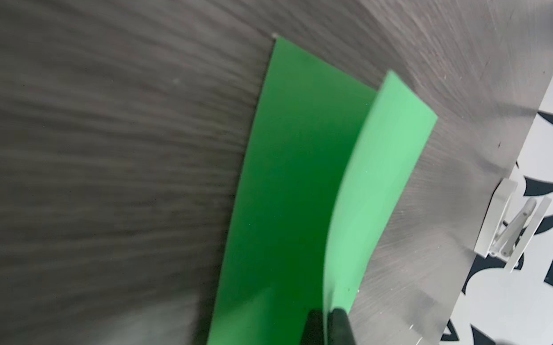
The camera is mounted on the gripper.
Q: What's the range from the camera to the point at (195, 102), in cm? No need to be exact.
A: Estimated at 7 cm.
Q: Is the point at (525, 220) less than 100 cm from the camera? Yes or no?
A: yes
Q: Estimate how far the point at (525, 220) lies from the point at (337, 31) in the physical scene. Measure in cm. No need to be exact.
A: About 57 cm, straight-line.
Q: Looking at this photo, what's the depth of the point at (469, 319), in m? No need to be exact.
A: Roughly 0.66 m from the viewpoint.
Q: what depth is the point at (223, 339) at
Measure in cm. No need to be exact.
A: The camera is 10 cm from the point at (223, 339).
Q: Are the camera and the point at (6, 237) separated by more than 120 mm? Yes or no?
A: no
